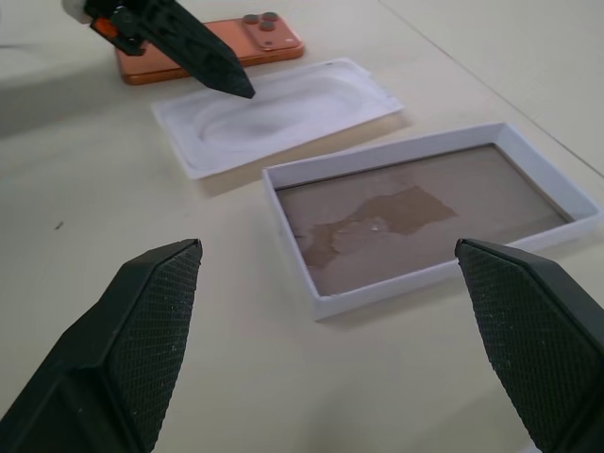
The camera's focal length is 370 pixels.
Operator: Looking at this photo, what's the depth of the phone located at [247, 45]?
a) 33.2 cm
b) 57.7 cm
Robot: a) 33.2 cm
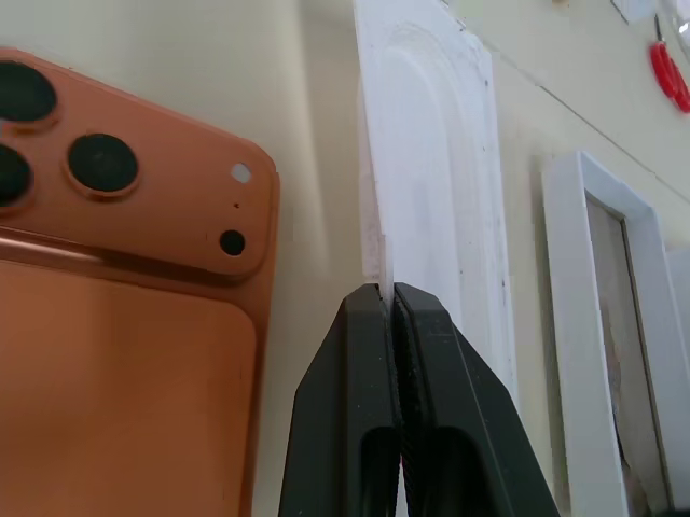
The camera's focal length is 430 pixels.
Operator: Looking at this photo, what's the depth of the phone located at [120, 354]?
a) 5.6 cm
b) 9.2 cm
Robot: b) 9.2 cm
